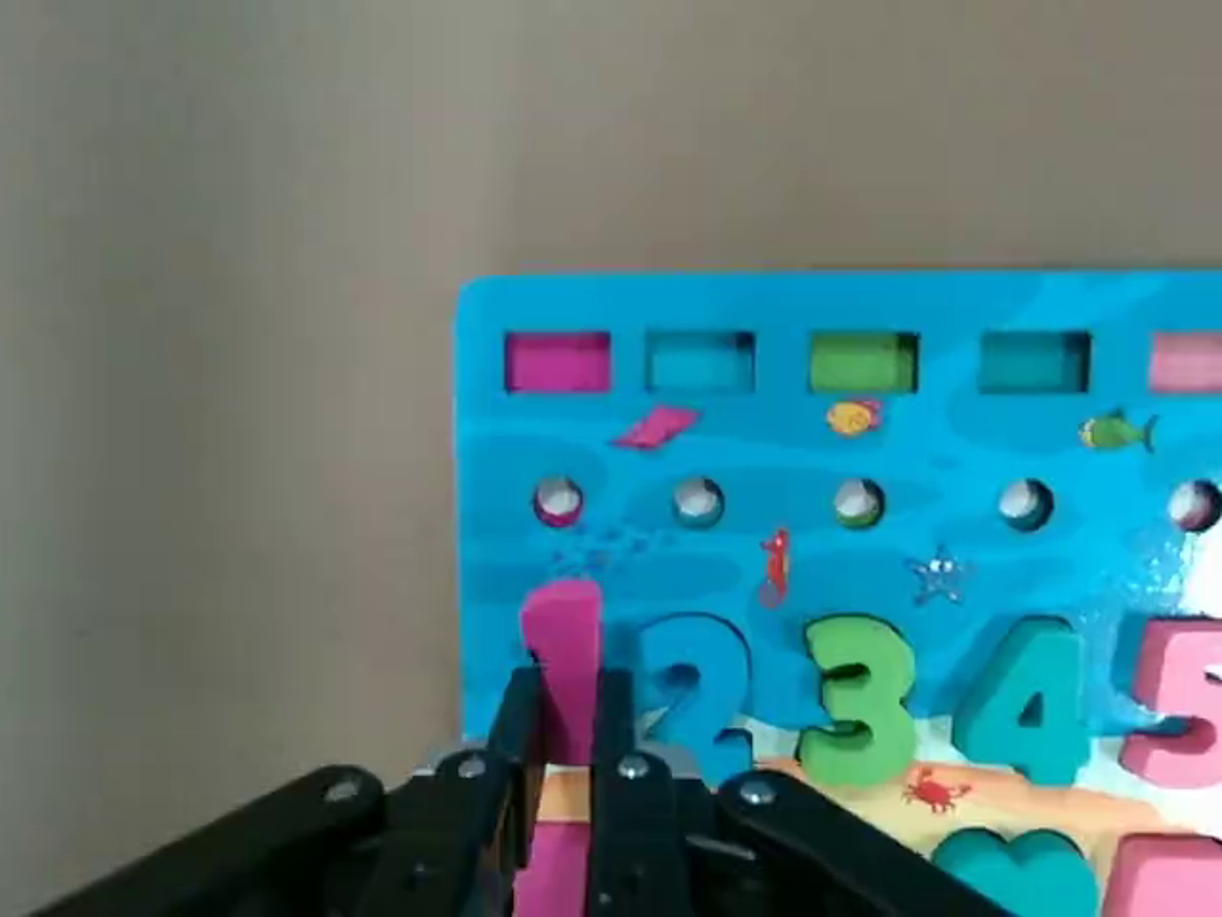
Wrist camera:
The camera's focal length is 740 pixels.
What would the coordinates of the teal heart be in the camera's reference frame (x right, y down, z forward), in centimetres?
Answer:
10.1, 9.7, 17.5
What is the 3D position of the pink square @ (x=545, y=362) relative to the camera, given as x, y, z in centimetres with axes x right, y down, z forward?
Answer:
-1.6, -2.5, 17.5
